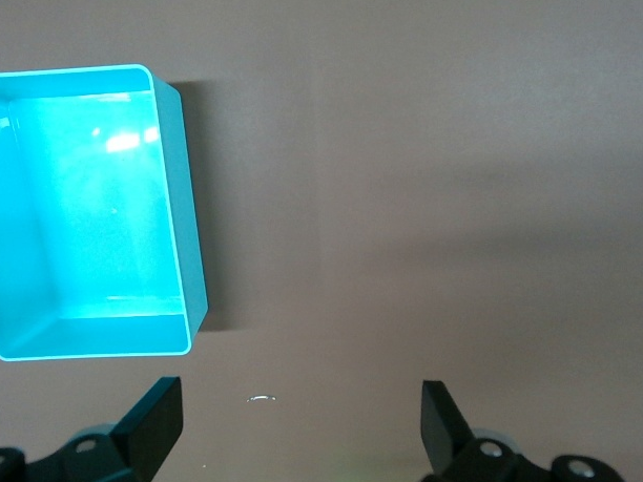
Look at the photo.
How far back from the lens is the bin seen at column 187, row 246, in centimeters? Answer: 51
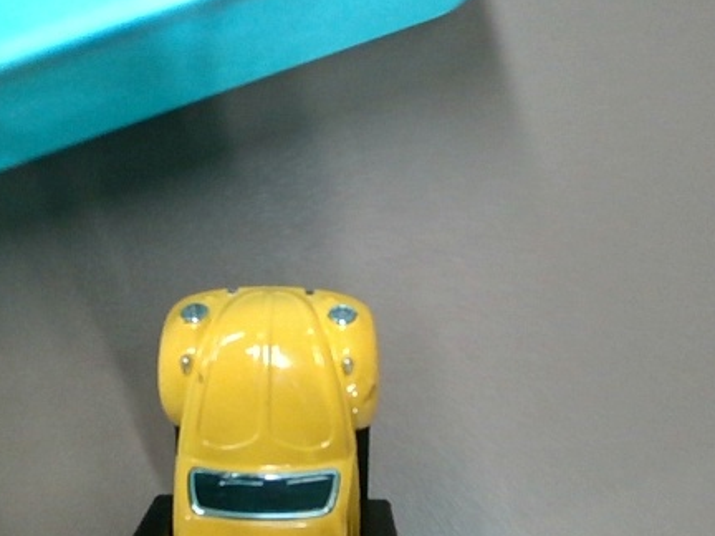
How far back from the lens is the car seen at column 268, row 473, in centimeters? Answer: 13
